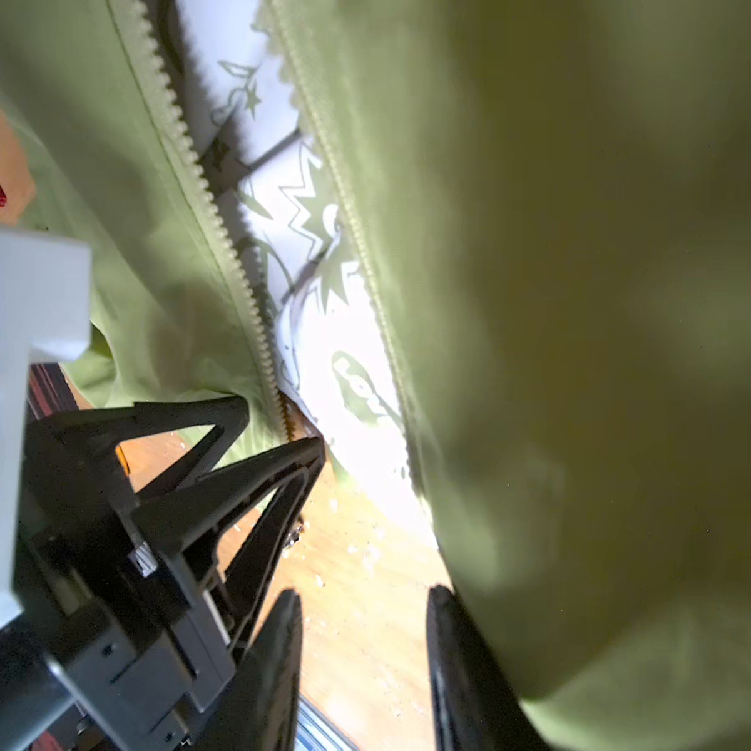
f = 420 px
- Does the extended centerline of the gripper come within 1 inch of the zipper teeth at (206,209)? (yes/no)
- No.
- In the direction the gripper is pointing, how far off is the zipper teeth at (206,209)? A rough figure will do.
- 3 inches.
